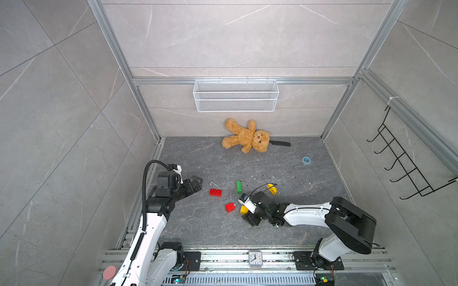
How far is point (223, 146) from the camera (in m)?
1.117
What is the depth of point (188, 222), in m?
0.860
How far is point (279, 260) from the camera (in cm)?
76.3
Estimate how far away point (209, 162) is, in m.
1.096
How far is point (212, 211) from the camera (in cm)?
89.7
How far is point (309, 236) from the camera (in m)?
0.823
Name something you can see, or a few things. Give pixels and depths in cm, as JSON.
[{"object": "black comb", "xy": [281, 143], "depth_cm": 119.6}, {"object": "small white clock", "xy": [255, 257], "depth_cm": 74.7}, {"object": "brown teddy bear", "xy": [249, 137], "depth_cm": 113.4}, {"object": "blue tape roll", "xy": [306, 160], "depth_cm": 110.3}]
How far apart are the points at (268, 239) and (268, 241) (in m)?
0.011
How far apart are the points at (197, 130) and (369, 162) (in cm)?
103.4
